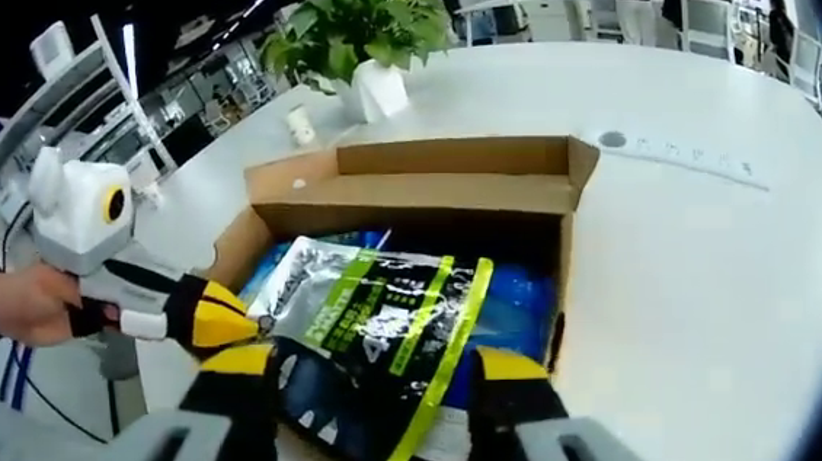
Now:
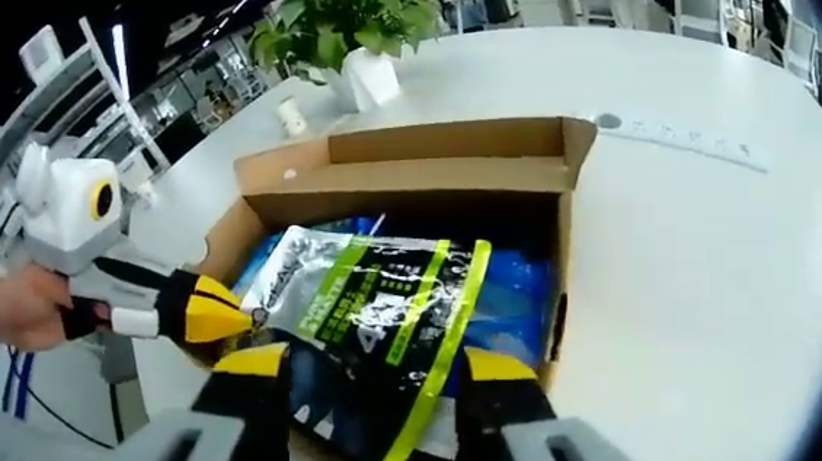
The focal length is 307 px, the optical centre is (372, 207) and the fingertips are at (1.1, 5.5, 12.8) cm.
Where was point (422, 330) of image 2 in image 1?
[425, 343]
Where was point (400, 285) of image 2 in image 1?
[405, 299]
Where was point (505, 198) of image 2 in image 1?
[509, 217]
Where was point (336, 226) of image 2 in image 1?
[344, 238]
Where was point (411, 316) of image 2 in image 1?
[414, 328]
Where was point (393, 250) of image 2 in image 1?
[399, 265]
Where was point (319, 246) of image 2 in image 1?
[326, 257]
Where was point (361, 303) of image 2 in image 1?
[367, 314]
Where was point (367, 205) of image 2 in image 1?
[374, 219]
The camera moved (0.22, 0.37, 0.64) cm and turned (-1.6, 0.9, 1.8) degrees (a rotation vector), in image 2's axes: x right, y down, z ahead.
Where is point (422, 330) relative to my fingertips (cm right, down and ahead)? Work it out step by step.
Same point in image 1: (425, 343)
Lens distortion: small
Without the rotation = (425, 343) rotated by (1.6, -0.9, -1.8) degrees = (424, 331)
Disparity in x = 424 − 422 = 2 px, too small to triangulate
Estimated depth ≈ 13.7 cm
Right of the camera ≈ 2.4 cm
Down from the camera ≈ 5.9 cm
Offset = (right, down, depth) − fingertips = (2.4, 5.9, 13.7) − (1.1, 5.5, 12.8) = (1.3, 0.4, 0.9) cm
Would closing now pinch that exact spot? maybe
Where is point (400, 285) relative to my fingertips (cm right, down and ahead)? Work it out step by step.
Same point in image 1: (405, 299)
Lens distortion: small
Without the rotation = (405, 299) rotated by (1.6, -0.9, -1.8) degrees = (403, 289)
Disparity in y = 289 − 285 = 4 px, too small to triangulate
Estimated depth ≈ 16.0 cm
Right of the camera = (x − centre x) × depth ÷ focal length = (400 − 372) × 16.0 ÷ 307 = 1.5 cm
Down from the camera = (y − centre y) × depth ÷ focal length = (285 − 207) × 16.0 ÷ 307 = 4.1 cm
Offset = (right, down, depth) − fingertips = (1.5, 4.1, 16.0) − (1.1, 5.5, 12.8) = (0.4, -1.4, 3.2) cm
Would closing now pinch that exact spot? no
